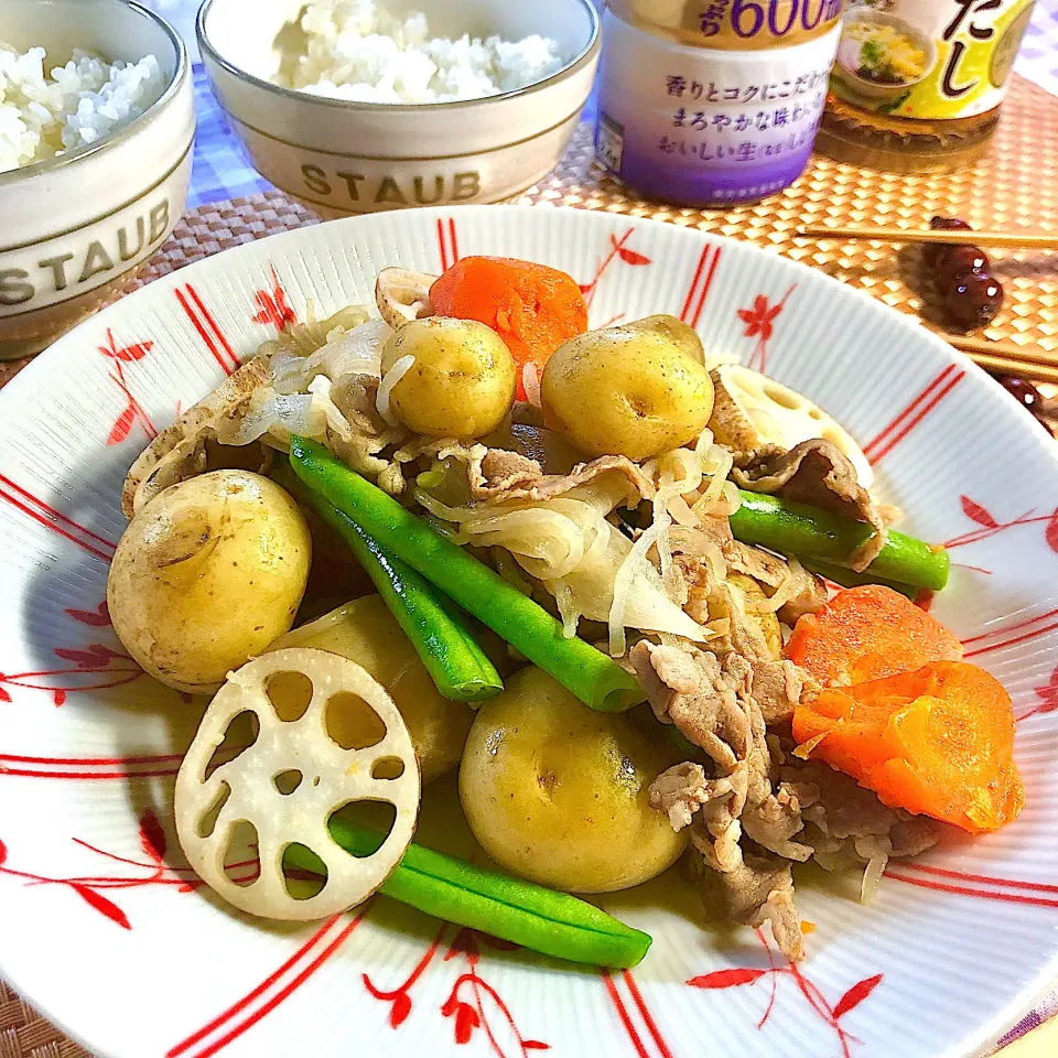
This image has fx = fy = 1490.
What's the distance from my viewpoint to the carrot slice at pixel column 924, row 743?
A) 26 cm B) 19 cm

A)

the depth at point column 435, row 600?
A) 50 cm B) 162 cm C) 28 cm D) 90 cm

C)

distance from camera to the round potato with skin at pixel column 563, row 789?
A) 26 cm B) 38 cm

A)

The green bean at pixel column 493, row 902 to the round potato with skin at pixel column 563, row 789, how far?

2 cm

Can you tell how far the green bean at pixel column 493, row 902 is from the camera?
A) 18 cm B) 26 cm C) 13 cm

B)

